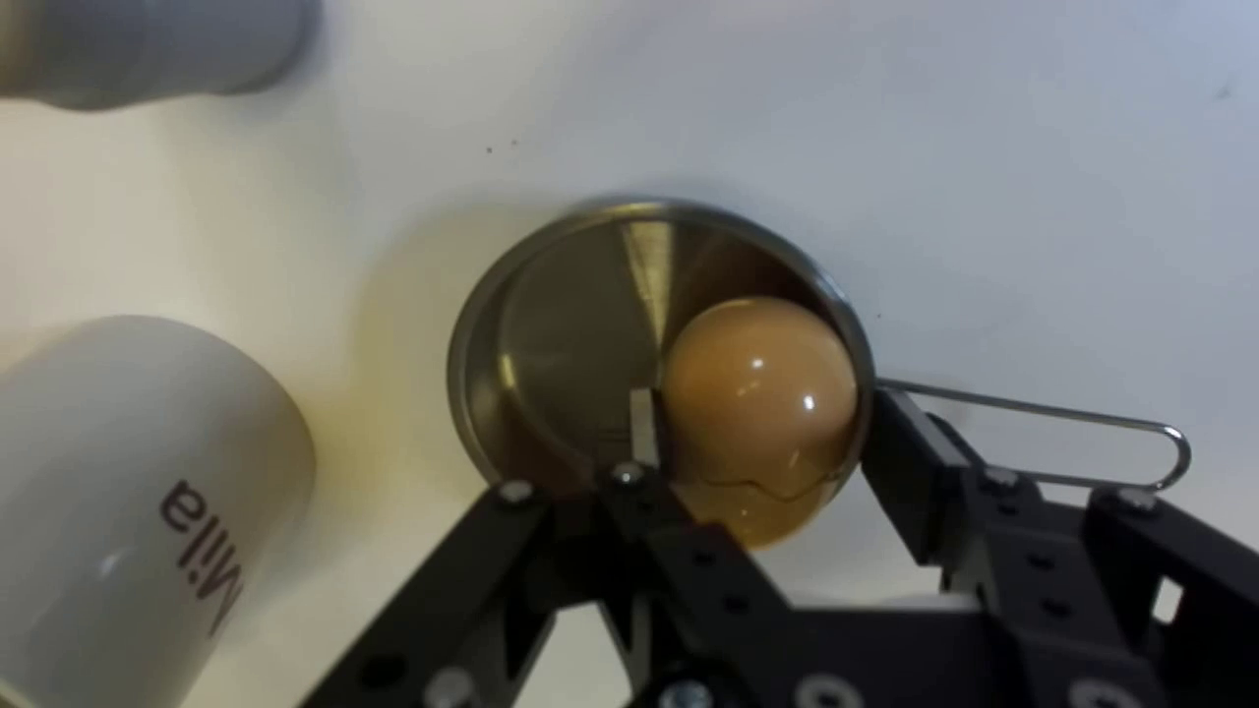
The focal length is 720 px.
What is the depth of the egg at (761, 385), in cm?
16.4
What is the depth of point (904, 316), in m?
0.180
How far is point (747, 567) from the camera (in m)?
0.095
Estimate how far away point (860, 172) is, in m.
0.165
